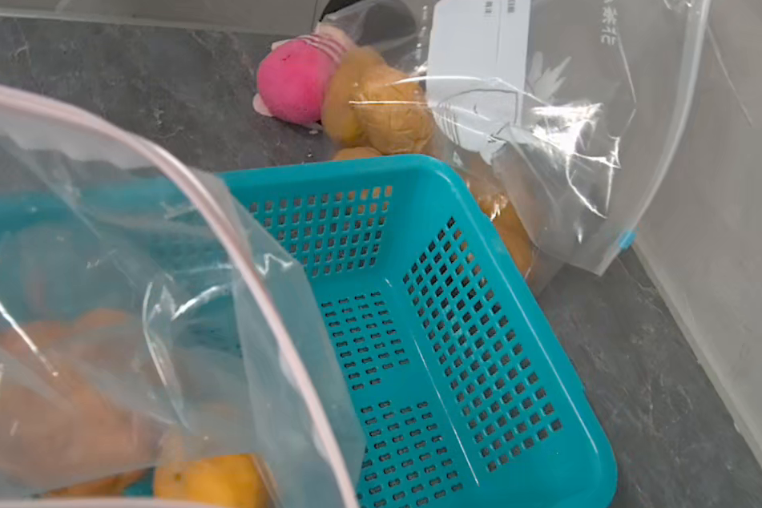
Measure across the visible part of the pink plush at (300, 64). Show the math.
Actual size: about 9.6 cm
Endpoints: (278, 117), (318, 25)
Size in the image = sqrt((318 - 278)^2 + (117 - 25)^2) = 100 px
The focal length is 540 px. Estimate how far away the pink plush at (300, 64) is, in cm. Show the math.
Depth = focal length * actual size / size in the image = 540 * 9.6 / 100 = 51.8 cm
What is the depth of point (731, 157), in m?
0.52
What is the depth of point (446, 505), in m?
0.38
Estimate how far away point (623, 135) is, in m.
0.40
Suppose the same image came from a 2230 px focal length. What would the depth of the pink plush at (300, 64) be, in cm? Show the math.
Depth = focal length * actual size / size in the image = 2230 * 9.6 / 100 = 214.1 cm
